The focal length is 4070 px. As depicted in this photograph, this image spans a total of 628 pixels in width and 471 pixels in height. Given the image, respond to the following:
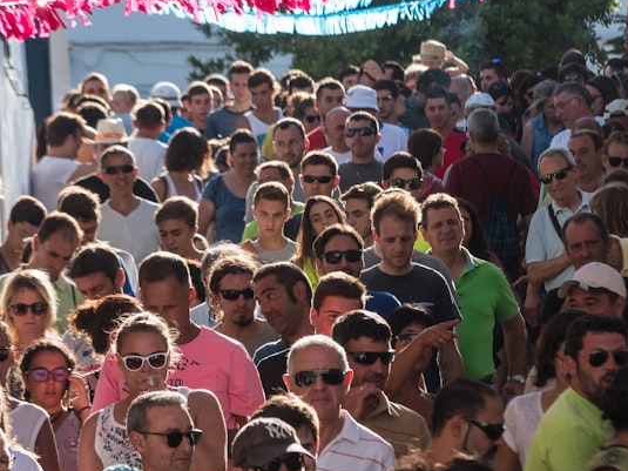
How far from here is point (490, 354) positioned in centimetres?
2279

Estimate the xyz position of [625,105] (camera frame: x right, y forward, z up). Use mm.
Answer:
(2852, 37340, 1194)

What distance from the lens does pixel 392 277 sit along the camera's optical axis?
22.1 meters

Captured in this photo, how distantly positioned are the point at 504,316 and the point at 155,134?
16.4 metres

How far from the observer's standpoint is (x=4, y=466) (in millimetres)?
14519

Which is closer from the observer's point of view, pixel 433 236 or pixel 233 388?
pixel 233 388

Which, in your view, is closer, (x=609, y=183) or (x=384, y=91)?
(x=609, y=183)

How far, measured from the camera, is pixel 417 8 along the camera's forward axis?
96.6 feet

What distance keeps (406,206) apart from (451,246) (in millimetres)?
1556

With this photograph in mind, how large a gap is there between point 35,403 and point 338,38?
146 feet

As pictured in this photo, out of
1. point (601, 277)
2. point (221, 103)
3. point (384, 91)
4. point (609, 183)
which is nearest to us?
point (601, 277)

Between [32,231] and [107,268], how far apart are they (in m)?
6.09

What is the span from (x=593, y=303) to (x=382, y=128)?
16.2 metres

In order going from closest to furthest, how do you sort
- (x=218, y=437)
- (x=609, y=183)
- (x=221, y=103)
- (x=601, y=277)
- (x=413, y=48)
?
(x=218, y=437)
(x=601, y=277)
(x=609, y=183)
(x=221, y=103)
(x=413, y=48)

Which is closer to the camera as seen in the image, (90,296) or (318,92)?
(90,296)

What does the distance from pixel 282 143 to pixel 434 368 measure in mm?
12674

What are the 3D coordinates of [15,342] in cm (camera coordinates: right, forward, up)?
(-153, 2082, -55)

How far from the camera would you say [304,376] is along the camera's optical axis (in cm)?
1632

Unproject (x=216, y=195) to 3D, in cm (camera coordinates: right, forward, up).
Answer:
(-79, 3304, 32)

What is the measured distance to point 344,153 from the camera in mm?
35483

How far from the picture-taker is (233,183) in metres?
33.0

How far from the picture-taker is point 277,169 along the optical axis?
29.2 metres

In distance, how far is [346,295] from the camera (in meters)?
19.7
